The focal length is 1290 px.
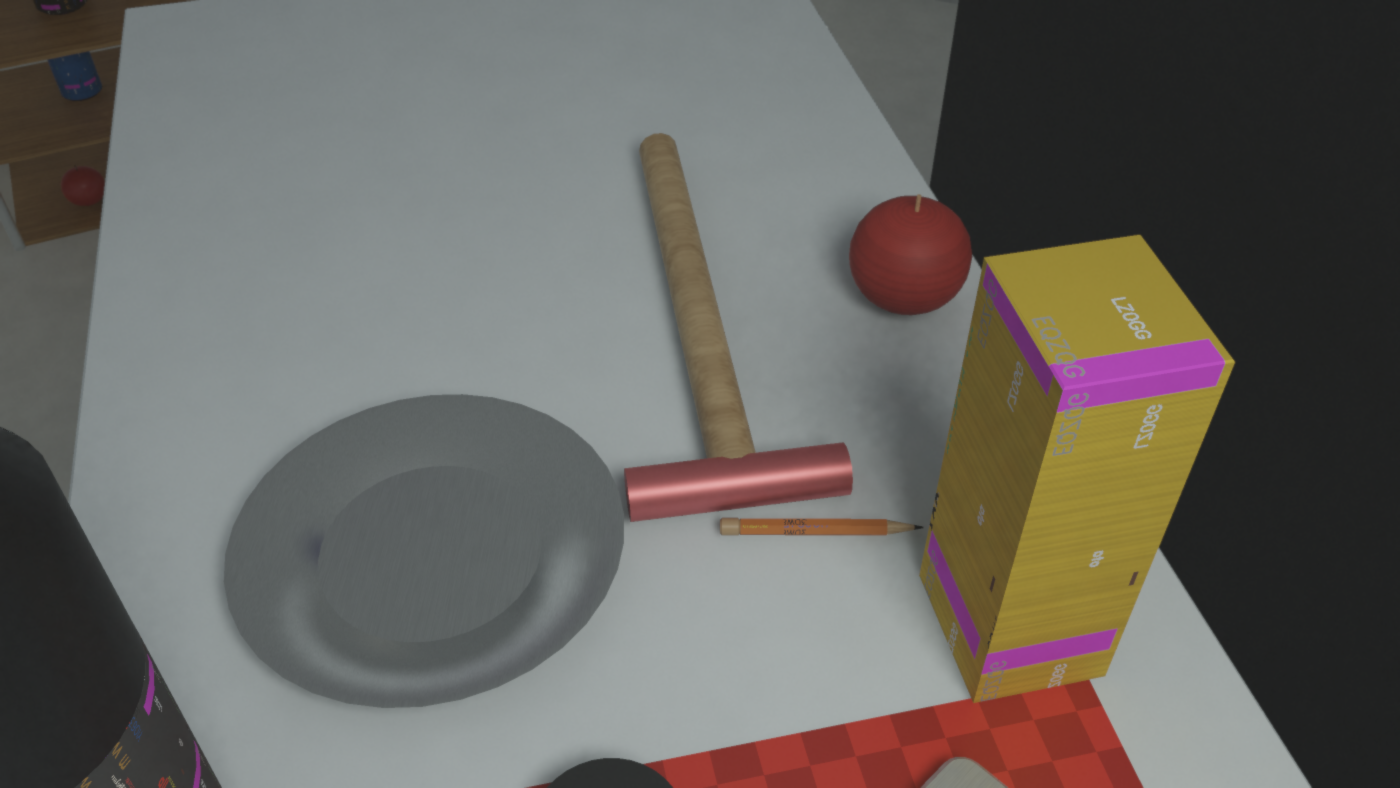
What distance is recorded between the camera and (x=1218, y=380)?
17.34 inches

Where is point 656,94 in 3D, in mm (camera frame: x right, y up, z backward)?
(-31, 211, -909)

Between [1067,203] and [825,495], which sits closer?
[825,495]

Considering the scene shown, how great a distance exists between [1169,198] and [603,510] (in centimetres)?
51.0

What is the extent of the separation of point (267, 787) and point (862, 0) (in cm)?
247.5

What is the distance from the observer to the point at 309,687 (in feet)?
1.81

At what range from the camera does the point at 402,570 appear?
611 mm

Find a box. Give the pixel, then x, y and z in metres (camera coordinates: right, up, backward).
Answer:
(1064,459), at (0.128, -0.023, -0.453)

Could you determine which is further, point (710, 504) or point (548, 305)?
point (548, 305)

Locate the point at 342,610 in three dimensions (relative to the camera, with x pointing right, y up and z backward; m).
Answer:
(-0.165, -0.100, -0.594)

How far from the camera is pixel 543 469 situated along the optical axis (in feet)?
2.12

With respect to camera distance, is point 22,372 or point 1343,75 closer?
point 1343,75

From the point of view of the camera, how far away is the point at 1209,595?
94.7cm

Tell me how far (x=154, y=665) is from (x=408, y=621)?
18.4 centimetres

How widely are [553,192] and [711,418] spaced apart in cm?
24.5

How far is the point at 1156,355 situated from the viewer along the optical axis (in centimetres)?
43.6

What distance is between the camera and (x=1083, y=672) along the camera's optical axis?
0.57 m

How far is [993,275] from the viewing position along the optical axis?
46.8 cm

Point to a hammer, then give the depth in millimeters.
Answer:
(714, 385), 668 millimeters
